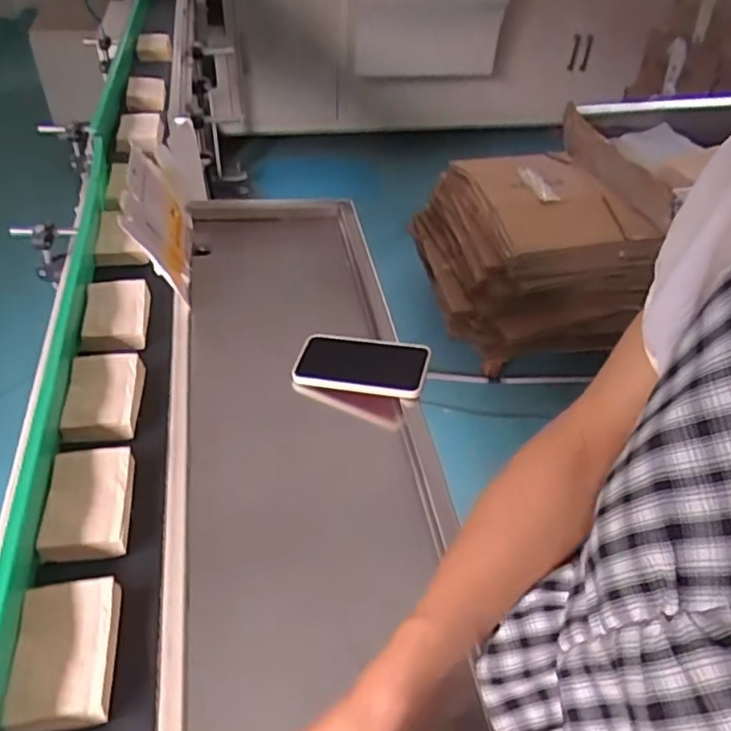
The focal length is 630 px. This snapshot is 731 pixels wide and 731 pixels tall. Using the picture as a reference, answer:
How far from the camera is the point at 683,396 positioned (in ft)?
0.90

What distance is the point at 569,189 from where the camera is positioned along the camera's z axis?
1.87m

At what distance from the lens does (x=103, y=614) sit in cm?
50.1

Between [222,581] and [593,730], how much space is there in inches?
43.13

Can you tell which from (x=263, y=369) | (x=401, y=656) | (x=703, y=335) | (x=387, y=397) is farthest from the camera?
(x=263, y=369)

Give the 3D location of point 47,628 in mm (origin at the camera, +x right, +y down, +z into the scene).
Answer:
(-243, 201, 484)

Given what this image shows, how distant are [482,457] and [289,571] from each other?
0.85 metres

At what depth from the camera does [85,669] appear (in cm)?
47.1

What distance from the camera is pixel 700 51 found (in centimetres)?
235.1

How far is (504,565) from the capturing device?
0.42m

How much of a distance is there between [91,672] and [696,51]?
276.2 cm

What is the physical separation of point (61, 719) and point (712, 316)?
0.49m

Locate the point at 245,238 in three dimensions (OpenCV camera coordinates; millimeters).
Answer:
(-191, -203, 1008)

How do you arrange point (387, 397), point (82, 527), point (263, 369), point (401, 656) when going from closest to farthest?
point (401, 656), point (82, 527), point (387, 397), point (263, 369)

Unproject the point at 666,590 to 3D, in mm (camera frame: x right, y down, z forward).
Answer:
(126, 94, 266)

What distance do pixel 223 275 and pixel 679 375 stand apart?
776 mm

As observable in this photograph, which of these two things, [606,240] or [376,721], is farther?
[606,240]

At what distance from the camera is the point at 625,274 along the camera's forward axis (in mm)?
1862

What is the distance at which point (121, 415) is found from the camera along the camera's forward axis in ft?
2.12

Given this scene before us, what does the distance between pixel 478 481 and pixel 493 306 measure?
0.59 m

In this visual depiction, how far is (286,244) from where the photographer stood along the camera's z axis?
1.03 meters

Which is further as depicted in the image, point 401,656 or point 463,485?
point 463,485

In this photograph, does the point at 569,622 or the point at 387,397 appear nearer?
the point at 569,622
